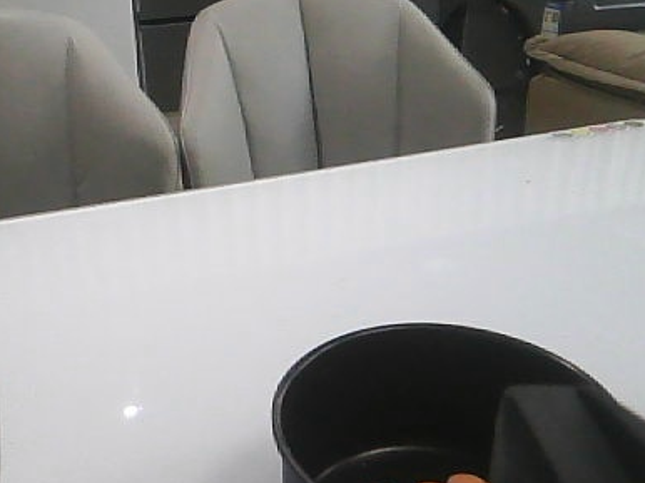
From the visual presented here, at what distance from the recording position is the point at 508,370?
47.5 centimetres

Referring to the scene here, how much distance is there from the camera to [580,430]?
10.0 centimetres

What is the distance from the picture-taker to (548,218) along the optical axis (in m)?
0.83

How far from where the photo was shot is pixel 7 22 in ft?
3.37

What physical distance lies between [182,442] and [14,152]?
64.7cm

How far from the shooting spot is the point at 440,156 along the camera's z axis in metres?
0.99

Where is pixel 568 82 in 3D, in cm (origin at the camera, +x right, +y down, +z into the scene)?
(48.4, -31.4, 168.9)

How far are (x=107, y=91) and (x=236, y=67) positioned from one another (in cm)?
18.9

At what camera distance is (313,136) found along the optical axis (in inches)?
47.64

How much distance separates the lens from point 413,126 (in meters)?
1.20

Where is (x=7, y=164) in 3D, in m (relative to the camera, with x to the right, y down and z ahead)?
(-0.406, -0.099, 1.035)

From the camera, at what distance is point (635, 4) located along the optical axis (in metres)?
1.87

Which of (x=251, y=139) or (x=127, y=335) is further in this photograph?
(x=251, y=139)

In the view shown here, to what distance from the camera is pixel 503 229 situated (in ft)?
2.65

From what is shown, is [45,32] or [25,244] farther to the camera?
[45,32]

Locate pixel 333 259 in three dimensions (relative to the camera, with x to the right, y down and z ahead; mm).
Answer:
(10, 17, 749)

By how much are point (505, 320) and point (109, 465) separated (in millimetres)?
327

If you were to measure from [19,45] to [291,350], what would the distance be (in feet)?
2.08

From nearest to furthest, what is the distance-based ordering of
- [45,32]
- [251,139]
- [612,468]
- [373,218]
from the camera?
[612,468] → [373,218] → [45,32] → [251,139]

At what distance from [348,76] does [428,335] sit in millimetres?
766

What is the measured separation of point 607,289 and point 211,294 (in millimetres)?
327

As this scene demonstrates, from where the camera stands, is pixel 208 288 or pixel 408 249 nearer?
pixel 208 288

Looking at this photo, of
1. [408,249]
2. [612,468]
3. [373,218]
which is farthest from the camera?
[373,218]
